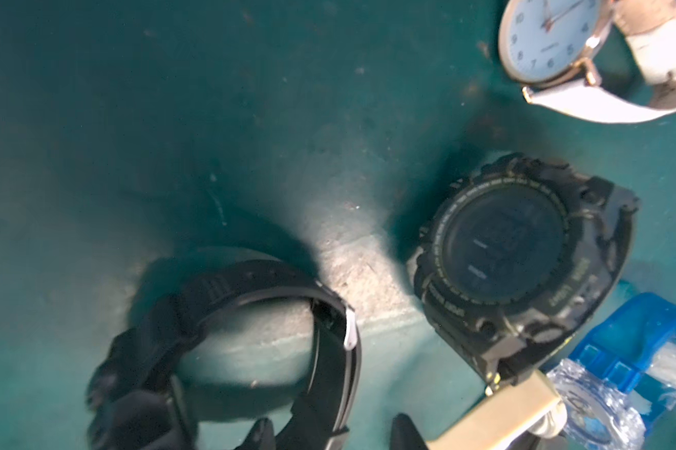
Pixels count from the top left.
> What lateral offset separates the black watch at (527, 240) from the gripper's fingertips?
5.4 cm right.
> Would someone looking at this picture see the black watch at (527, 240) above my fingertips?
Yep.
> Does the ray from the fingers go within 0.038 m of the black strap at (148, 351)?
Nope.
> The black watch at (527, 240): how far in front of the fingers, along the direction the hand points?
2.0 cm.
